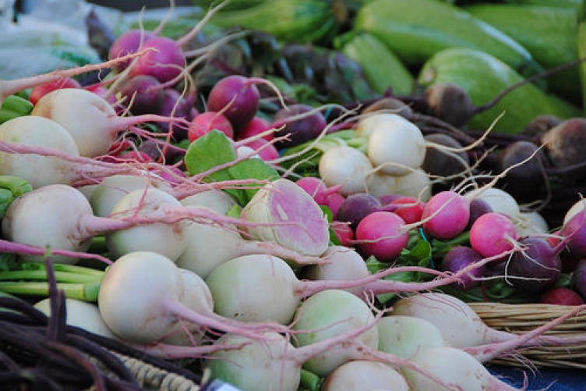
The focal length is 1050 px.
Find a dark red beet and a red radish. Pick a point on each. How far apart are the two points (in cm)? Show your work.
Dark red beet: at (534, 265), depth ≈ 79.9 cm
Red radish: at (382, 236), depth ≈ 78.4 cm
Offset across the image ≈ 11.9 cm
Depth offset = 79.9 - 78.4 = 1.5 cm
Straight-line distance = √(offset across the image² + depth offset²) = √(11.9² + 1.5²) = 12.0 cm
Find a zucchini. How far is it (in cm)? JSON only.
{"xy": [490, 85], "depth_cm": 128.6}
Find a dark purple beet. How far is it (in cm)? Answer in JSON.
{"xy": [524, 172], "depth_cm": 95.5}
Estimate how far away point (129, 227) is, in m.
0.642
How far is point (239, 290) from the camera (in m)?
0.653
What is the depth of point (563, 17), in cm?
148.4
